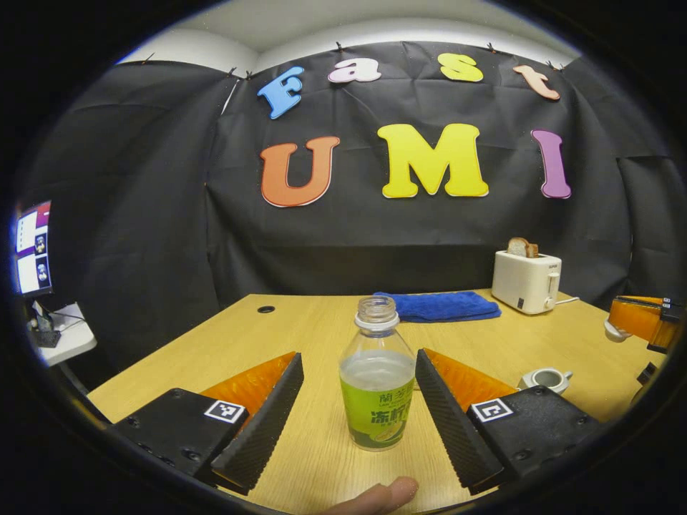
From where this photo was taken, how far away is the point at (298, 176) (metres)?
approx. 0.697 m
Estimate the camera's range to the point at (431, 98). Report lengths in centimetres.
approx. 55.7 cm
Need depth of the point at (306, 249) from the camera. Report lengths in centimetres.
approx. 69.8 cm
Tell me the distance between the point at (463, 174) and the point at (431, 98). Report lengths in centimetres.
approx. 34.8 cm
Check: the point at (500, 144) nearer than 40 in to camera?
yes
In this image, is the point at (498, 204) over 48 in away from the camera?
no
